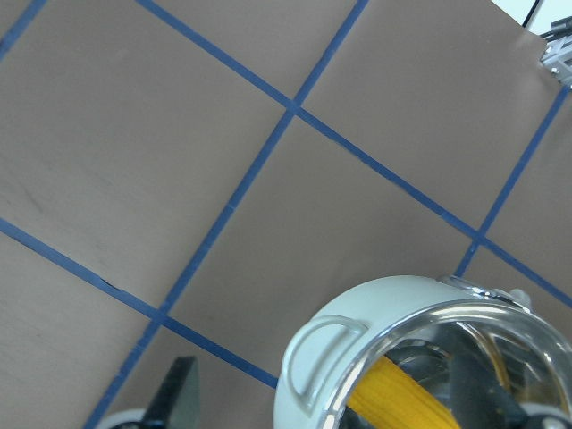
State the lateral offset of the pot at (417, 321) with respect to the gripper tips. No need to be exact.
Right 8 centimetres
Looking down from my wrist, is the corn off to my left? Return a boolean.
False
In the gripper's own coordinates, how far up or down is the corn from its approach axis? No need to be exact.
Down 10 centimetres
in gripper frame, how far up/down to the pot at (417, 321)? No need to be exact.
Down 3 centimetres
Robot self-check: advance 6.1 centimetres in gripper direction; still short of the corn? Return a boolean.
True
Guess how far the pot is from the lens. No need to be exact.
About 29 centimetres
